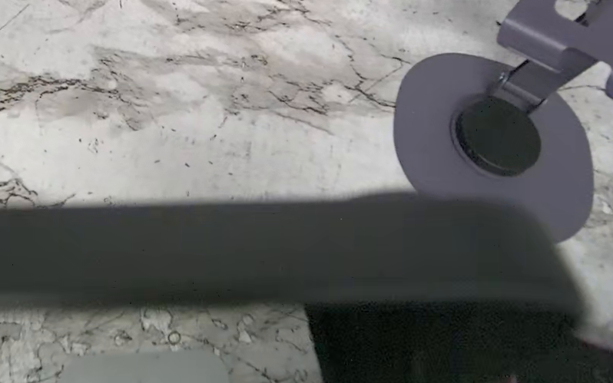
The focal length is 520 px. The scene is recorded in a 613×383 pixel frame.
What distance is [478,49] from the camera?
11.16 inches

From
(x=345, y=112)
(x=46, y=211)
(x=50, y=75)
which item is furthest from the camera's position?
(x=345, y=112)

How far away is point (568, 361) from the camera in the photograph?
9.16 inches

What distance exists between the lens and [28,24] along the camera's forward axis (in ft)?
0.72

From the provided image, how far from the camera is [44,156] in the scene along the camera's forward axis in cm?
20.6

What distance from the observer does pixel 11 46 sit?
0.706 ft

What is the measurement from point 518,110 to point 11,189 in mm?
225

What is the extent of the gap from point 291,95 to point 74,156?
104 millimetres

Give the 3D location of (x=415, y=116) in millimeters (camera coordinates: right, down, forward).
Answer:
(46, -34, 261)

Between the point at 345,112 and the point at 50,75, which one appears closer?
the point at 50,75

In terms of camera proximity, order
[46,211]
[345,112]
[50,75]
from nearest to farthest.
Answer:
[46,211], [50,75], [345,112]

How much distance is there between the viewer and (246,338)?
211mm

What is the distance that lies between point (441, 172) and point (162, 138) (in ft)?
0.40

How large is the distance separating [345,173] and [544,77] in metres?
0.09

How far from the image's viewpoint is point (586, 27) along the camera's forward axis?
0.21 m

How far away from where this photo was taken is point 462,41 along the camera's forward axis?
28.3 cm

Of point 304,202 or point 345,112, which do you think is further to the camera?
point 345,112

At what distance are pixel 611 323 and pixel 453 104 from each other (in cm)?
9.3

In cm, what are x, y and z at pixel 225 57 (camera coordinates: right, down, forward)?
(-3.8, -6.0, 24.5)

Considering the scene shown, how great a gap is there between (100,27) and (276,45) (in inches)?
3.46

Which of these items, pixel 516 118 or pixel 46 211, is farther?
pixel 516 118

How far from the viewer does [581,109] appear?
285 millimetres

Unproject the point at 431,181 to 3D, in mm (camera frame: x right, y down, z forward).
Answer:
(49, -7, 252)
